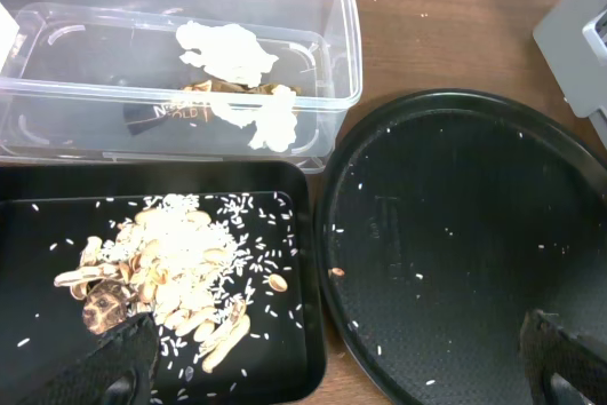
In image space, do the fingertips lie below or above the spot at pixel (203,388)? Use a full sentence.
The fingertips appear above the spot at pixel (203,388) in the image.
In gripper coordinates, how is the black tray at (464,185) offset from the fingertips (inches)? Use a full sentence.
The gripper should go 5.1 inches to the right, 3.5 inches down and 11.5 inches forward.
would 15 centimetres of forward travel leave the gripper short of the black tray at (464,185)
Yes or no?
yes
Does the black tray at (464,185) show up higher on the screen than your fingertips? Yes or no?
Yes.
